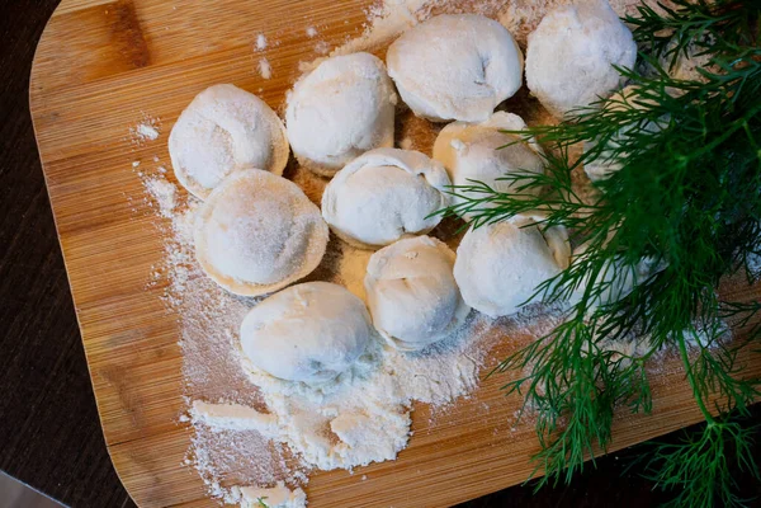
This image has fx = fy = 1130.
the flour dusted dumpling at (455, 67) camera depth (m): 0.347
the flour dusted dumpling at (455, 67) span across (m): 0.032
